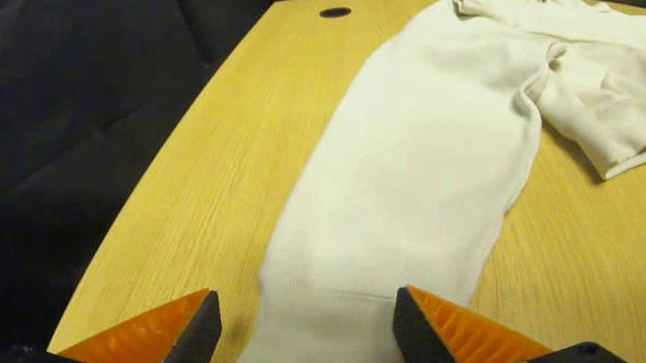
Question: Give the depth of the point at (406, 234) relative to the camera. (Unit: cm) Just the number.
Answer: 18.3

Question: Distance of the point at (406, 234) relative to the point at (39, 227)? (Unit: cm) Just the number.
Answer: 75.4

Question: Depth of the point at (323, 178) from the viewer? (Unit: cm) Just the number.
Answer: 21.9

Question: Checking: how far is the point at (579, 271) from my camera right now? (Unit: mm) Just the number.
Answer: 148

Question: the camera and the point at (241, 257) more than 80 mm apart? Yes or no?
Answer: yes

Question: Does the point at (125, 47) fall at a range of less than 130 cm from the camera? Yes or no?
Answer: yes

